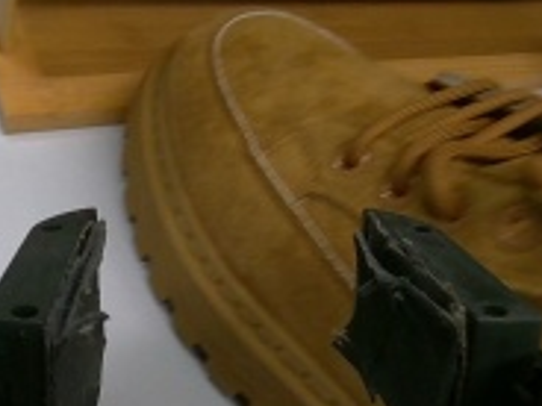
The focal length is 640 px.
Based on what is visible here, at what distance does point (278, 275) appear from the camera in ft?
0.60

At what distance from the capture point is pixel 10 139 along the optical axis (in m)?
0.24

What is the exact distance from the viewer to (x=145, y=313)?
0.703ft

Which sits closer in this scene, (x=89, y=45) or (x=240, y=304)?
(x=240, y=304)

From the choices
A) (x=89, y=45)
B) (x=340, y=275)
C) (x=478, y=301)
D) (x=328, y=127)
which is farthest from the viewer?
(x=89, y=45)

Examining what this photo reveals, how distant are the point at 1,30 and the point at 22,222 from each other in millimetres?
91

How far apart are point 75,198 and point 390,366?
170 mm

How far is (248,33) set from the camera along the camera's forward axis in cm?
23.0

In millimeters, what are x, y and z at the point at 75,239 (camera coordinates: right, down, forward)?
(-28, 5, 90)

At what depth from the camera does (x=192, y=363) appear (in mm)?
209

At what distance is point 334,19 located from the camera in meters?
0.38

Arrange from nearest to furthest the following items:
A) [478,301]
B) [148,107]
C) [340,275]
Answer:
1. [478,301]
2. [340,275]
3. [148,107]

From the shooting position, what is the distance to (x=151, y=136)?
22.5 centimetres

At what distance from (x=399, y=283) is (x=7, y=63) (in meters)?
0.22

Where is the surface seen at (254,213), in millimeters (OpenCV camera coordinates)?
(-5, 3, 189)

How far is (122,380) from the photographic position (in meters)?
0.20

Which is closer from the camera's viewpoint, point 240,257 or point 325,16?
point 240,257

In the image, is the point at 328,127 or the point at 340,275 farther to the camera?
the point at 328,127

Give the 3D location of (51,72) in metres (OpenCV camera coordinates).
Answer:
(-0.094, -0.056, 0.266)

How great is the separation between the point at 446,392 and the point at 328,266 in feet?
0.32

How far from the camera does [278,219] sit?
0.608ft

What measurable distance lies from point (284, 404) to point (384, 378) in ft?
0.30
